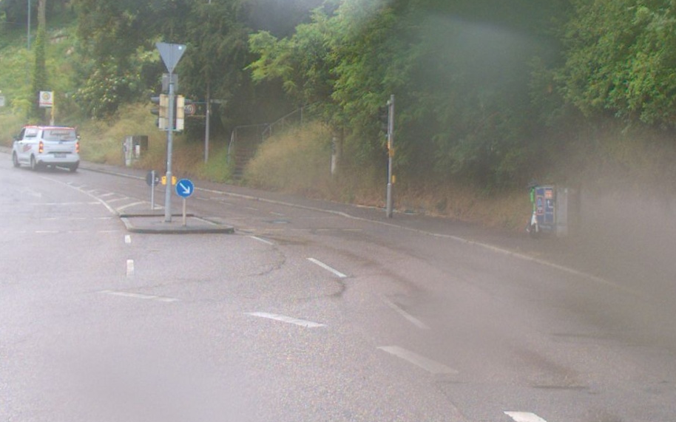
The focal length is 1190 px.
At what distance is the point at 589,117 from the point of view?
2436 cm

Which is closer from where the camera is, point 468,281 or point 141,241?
point 468,281

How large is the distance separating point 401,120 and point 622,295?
18214 mm

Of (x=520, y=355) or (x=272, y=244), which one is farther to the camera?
(x=272, y=244)

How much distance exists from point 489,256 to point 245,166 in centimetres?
2551

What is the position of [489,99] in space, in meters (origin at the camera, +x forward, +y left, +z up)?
(27.90, -3.58, 2.50)

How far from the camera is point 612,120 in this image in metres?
23.4

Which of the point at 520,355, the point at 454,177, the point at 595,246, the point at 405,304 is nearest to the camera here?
the point at 520,355

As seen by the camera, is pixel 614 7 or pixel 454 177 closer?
pixel 614 7

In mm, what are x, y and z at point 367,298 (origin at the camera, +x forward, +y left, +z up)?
(15587, -383, -1091)

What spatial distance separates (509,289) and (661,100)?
4.64 meters

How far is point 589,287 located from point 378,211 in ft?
59.5

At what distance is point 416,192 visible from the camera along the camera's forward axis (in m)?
36.3

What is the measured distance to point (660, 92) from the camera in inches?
774

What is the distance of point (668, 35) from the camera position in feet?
64.5

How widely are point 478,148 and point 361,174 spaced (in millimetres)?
9132

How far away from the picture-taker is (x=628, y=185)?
23846mm

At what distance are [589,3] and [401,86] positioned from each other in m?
11.8

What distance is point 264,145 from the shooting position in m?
50.6

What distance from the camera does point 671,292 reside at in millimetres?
15783

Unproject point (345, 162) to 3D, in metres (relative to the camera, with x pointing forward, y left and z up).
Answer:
(42.38, -0.27, 1.65)

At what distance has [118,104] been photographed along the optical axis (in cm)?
6829

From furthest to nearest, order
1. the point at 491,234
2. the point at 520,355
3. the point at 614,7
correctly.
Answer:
the point at 491,234 → the point at 614,7 → the point at 520,355
